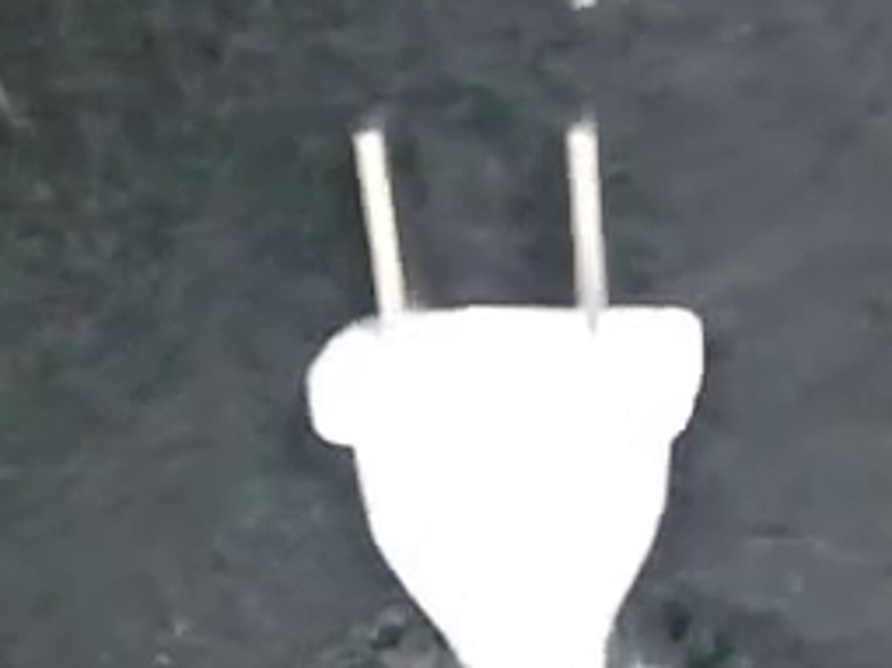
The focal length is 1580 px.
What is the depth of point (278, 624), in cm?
11.7
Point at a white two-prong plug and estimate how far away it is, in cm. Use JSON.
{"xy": [508, 431], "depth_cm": 10.4}
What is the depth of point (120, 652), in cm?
11.7
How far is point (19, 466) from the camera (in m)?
0.111
